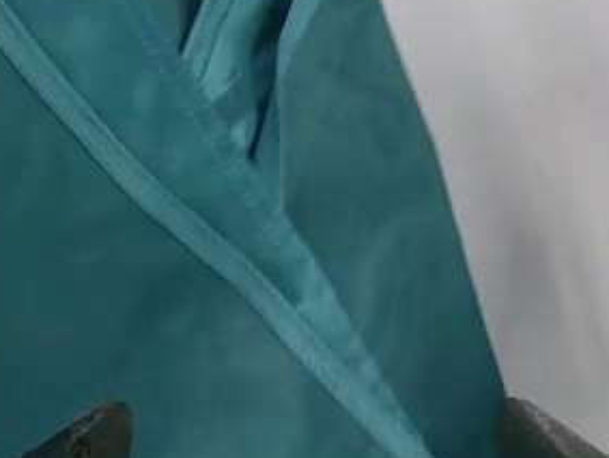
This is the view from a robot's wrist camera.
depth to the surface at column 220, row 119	0.234 metres.
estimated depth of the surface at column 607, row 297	0.314 metres.
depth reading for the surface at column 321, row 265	0.243 metres.
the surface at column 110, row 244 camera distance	0.218 metres.
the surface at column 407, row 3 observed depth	0.280 metres.
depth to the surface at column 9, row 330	0.205 metres.
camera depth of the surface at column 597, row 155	0.318 metres.
